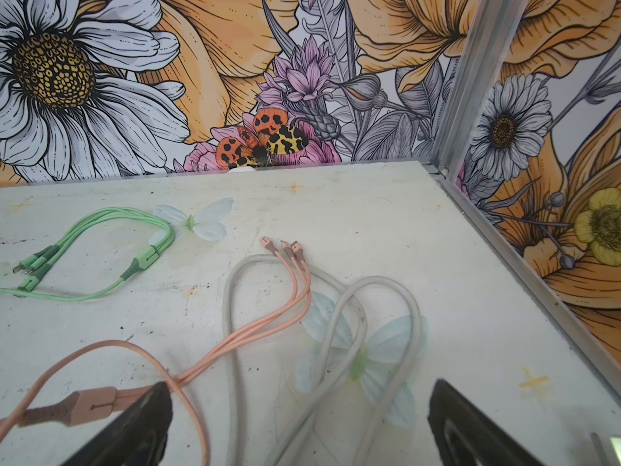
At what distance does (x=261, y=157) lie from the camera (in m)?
0.45

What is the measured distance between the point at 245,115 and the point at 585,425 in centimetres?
46.1

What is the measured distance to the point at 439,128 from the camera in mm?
450

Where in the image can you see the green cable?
[96,249]

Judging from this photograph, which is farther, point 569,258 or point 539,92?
point 539,92

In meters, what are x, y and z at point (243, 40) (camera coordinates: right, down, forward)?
(-0.088, -0.233, 0.348)

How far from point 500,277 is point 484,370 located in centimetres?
10.1

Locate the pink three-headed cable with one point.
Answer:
(304, 297)

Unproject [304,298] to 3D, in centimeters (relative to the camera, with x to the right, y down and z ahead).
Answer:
(-0.6, 5.7, 23.7)

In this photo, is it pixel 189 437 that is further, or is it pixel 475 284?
pixel 475 284

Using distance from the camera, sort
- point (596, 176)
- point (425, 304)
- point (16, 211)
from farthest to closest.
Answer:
1. point (16, 211)
2. point (596, 176)
3. point (425, 304)

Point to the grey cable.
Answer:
[337, 322]

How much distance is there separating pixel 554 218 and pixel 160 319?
418 millimetres

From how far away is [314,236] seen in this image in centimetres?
30.0

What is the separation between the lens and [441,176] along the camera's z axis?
422 millimetres

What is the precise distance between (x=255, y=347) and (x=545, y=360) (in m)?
0.22

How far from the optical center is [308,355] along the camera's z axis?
0.20 m

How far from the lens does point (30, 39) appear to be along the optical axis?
320 millimetres

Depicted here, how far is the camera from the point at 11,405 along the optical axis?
17.0 cm

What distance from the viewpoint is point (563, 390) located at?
7.25 inches
